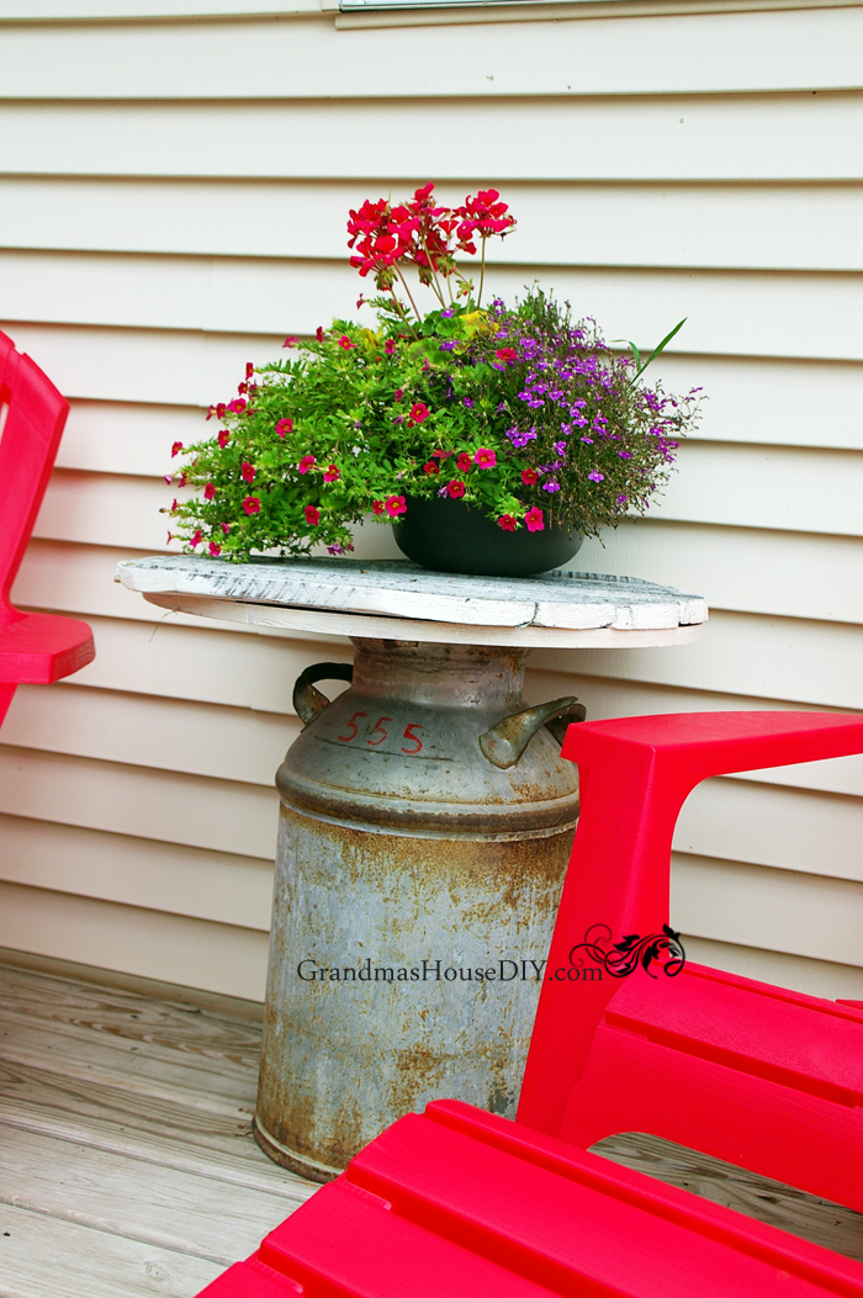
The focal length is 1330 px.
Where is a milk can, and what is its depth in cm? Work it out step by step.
Pixel: (411, 893)
Edges: (337, 1174), (465, 647)
Apparent size = √((465 − 337)² + (1174 − 647)²) = 542 px
Real size ≈ 59.3 cm
Distance from the camera = focal length × real size / apparent size = 1330 × 59.3 / 542 = 145.5 cm
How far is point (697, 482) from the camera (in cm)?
170.3
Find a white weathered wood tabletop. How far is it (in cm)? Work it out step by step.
Pixel: (423, 603)
Edges: (117, 577), (704, 618)
Apparent size = √((704 − 117)² + (618 − 577)²) = 588 px
Real size ≈ 56.7 cm
Distance from the camera = focal length × real size / apparent size = 1330 × 56.7 / 588 = 128.2 cm
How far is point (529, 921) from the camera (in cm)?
146.5
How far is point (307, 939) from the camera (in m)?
1.486
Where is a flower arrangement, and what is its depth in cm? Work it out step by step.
Pixel: (429, 407)
Edges: (173, 454), (694, 395)
Apparent size = √((694 − 173)² + (454 − 395)²) = 524 px
Real size ≈ 57.7 cm
Distance from the camera = focal length × real size / apparent size = 1330 × 57.7 / 524 = 146.5 cm
